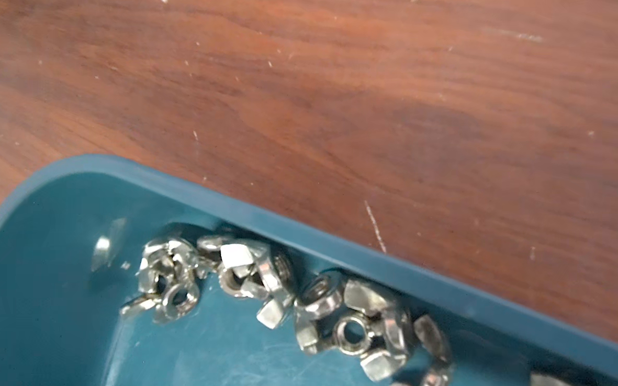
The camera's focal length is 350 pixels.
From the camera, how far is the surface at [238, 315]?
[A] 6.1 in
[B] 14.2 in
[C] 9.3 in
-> A
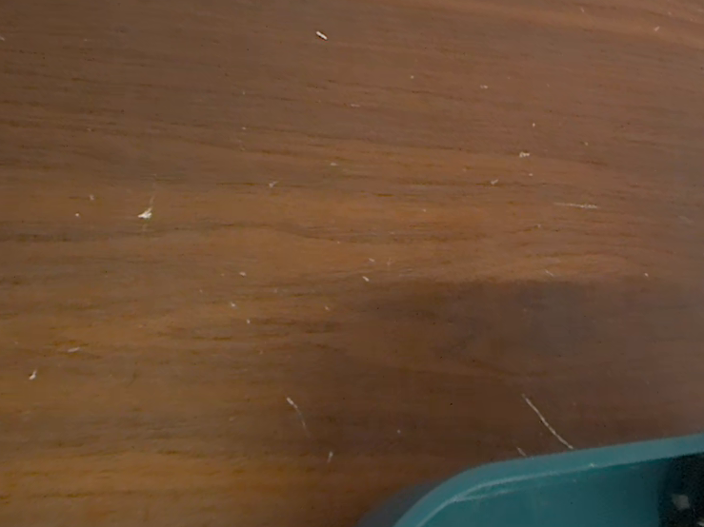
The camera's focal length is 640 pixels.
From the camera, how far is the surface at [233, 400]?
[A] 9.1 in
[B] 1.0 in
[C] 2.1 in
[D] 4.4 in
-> A
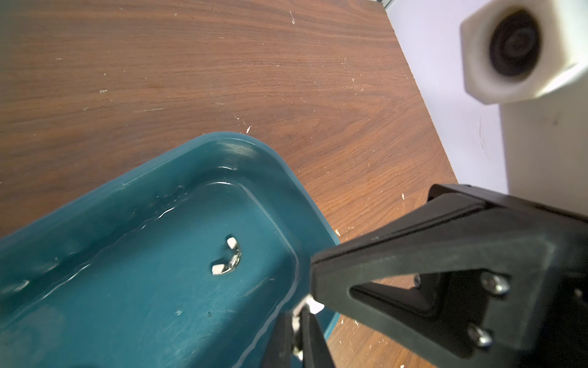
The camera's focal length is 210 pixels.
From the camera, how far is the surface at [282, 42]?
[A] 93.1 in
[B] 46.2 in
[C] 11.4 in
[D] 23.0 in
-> C
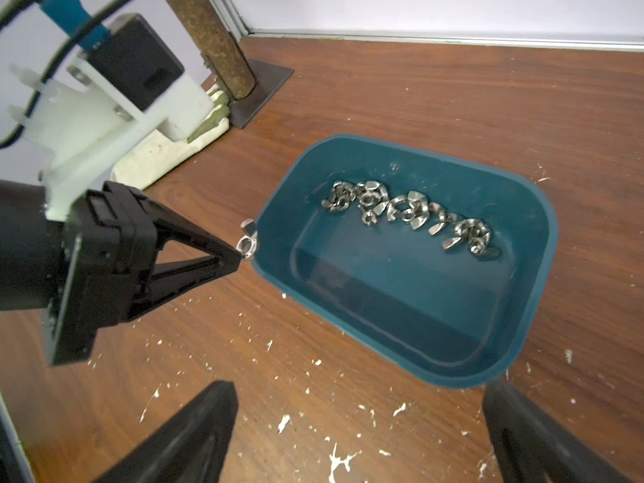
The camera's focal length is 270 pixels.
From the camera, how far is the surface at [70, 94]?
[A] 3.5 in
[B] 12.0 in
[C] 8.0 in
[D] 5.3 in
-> D
